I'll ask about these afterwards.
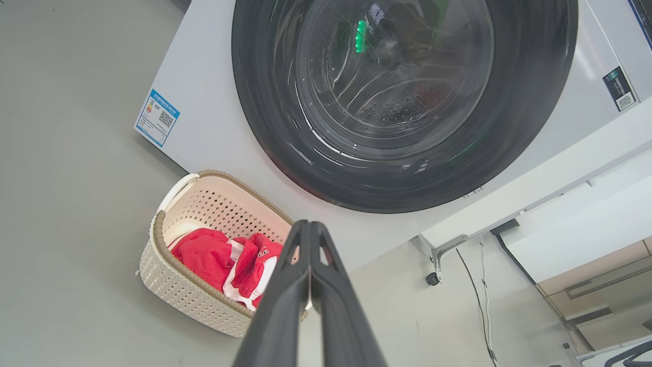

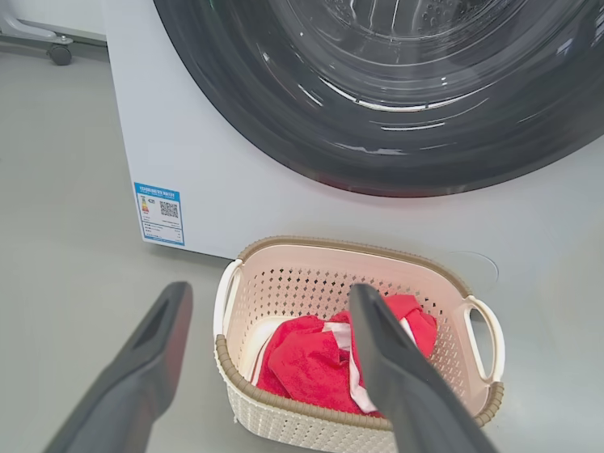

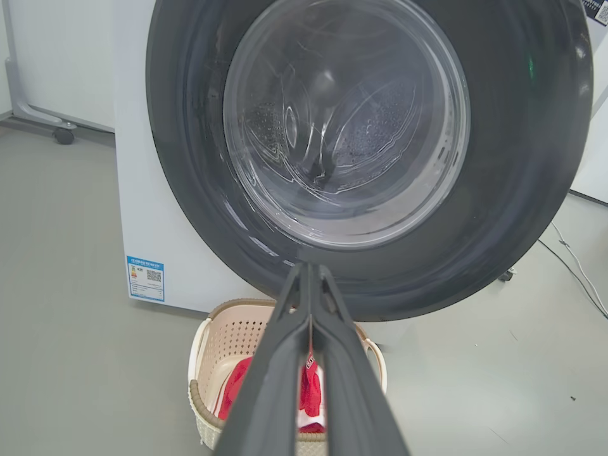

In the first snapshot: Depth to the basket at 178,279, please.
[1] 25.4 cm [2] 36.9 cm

[2]

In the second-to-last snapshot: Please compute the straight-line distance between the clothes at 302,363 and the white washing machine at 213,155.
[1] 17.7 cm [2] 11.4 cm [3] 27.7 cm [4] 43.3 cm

[3]

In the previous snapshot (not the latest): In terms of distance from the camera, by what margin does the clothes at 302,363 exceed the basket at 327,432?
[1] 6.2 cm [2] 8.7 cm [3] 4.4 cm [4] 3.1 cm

[1]

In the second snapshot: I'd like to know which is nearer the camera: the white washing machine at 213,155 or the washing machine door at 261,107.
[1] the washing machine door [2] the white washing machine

[1]

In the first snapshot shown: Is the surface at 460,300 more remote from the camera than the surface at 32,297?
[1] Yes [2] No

[1]

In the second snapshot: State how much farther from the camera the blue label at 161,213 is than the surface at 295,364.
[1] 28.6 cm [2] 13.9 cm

[2]

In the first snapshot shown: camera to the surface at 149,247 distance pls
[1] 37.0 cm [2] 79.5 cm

[1]

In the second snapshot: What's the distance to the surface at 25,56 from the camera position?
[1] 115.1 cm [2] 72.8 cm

[1]

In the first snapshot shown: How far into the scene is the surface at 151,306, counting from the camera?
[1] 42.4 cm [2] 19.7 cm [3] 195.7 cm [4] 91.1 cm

[1]

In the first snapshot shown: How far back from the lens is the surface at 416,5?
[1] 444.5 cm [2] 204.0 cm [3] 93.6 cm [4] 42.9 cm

[4]

